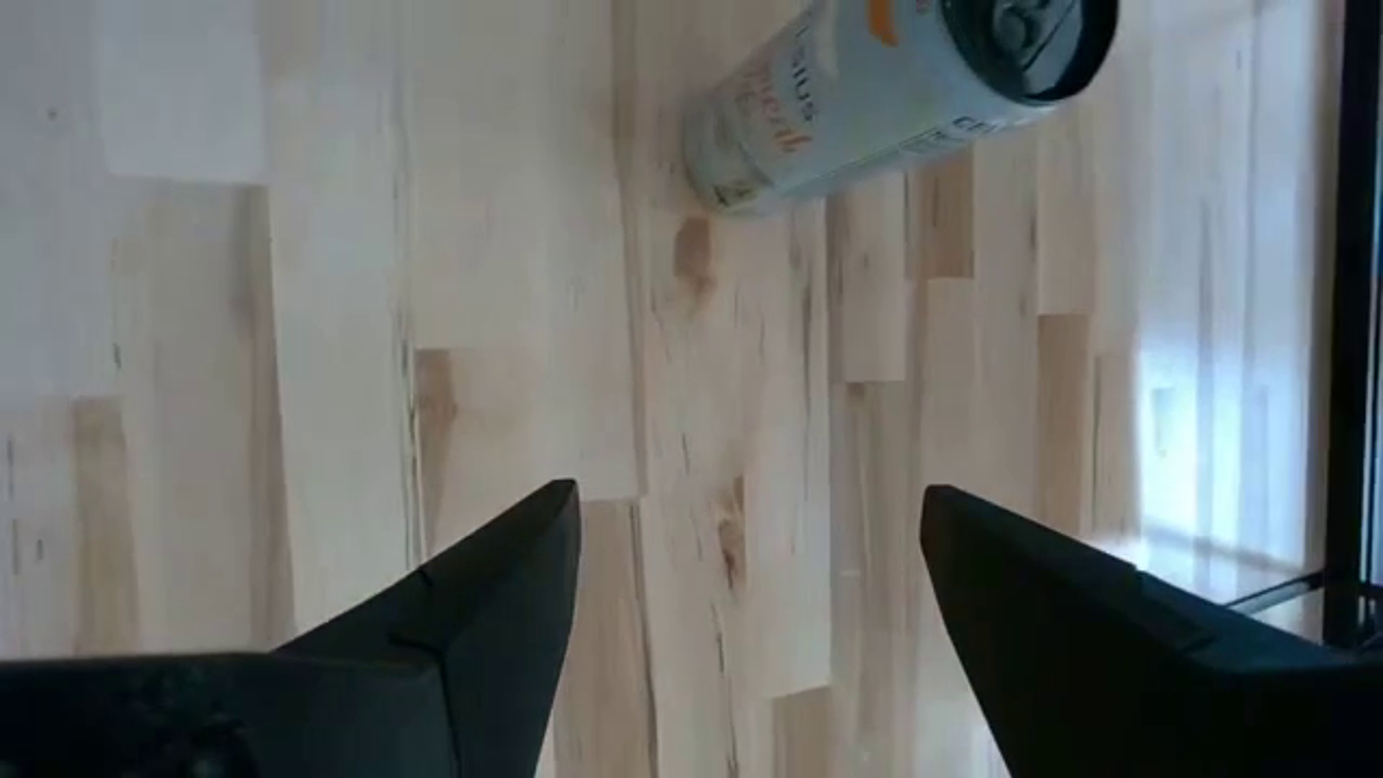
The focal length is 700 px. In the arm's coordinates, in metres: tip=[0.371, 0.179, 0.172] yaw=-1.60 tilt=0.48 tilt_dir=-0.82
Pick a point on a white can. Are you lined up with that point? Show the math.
White can: pixel (887, 98)
Going straight down, the gripper lands at: (572, 422)
Gap right in the picture ≈ 0.062 m
Gap up in the picture ≈ 0.092 m
Picture right, in the arm's axes = (cos(yaw), sin(yaw)) = (cos(-1.60), sin(-1.60)) = (-0.029, -1.000)
Picture up, in the arm's axes = (-sin(yaw), cos(yaw)) = (1.000, -0.029)
Move = gap right × picture right + gap up × picture up = 0.062 × (-0.029, -1.000) + 0.092 × (1.000, -0.029) = (0.090, -0.065) m
New position = tip + move = (0.371, 0.179) + (0.090, -0.065) = (0.461, 0.114) m
Distance to move = √(0.090² + (-0.065)²) = 0.111 m
Lined up (within 0.02 m)? 0.111 ≥ 0.02, so no
